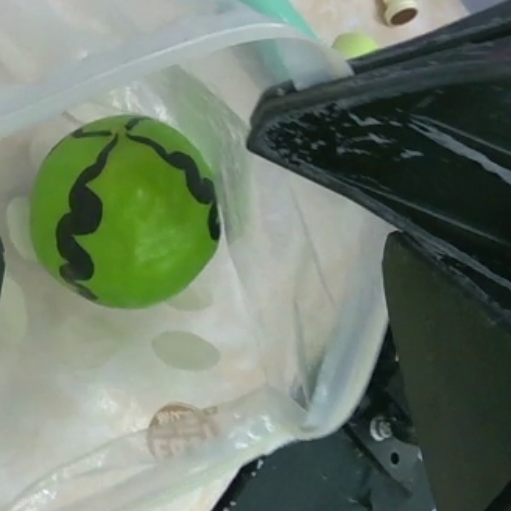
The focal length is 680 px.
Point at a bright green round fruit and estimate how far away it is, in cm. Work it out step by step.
Location: (123, 204)
Opposite edges: (107, 119), (138, 306)
Apparent size = sqrt((138 - 107)^2 + (306 - 119)^2) = 190 px
Actual size ≈ 7.5 cm
Distance from the camera = focal length * actual size / apparent size = 680 * 7.5 / 190 = 26.8 cm
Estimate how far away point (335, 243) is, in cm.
19.7
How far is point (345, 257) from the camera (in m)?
0.194
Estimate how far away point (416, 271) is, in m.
0.126
